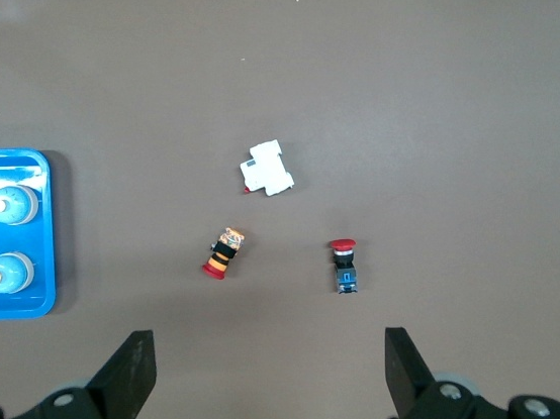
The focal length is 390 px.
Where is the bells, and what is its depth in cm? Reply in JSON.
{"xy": [7, 274], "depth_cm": 59.0}
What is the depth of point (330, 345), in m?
0.628
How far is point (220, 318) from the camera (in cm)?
62.9
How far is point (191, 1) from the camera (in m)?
0.618
